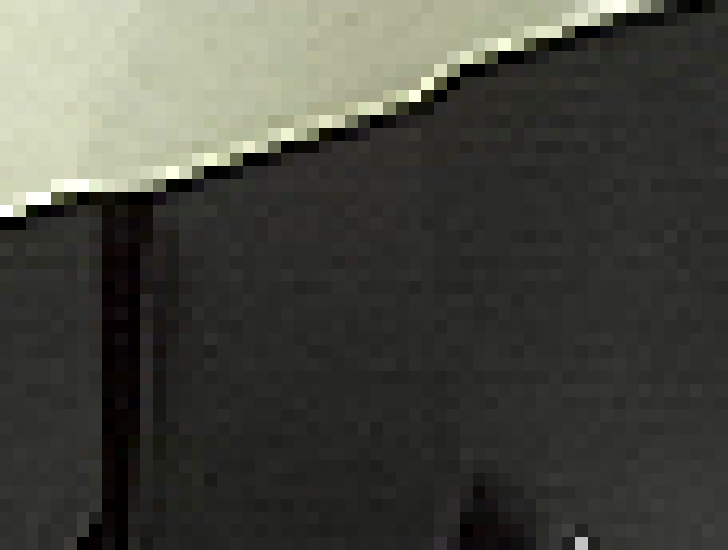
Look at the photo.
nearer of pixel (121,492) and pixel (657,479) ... pixel (657,479)
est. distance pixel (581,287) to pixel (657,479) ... 8.4 centimeters
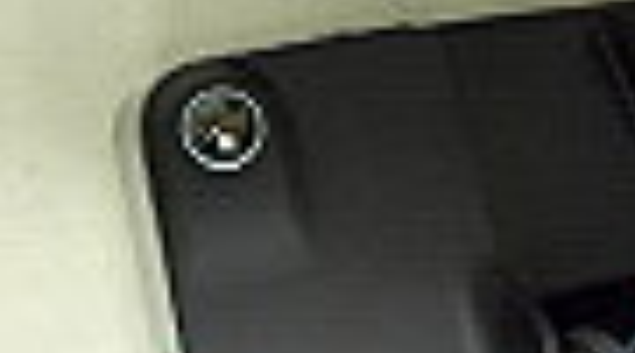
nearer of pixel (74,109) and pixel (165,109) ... pixel (165,109)
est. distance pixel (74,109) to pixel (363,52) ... 37.1 centimeters
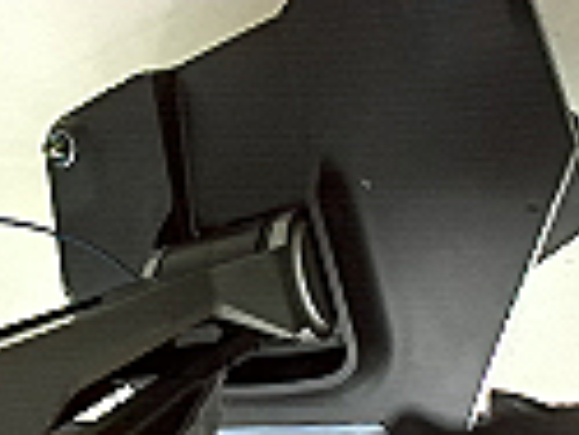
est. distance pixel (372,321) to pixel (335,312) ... 3.9 centimeters
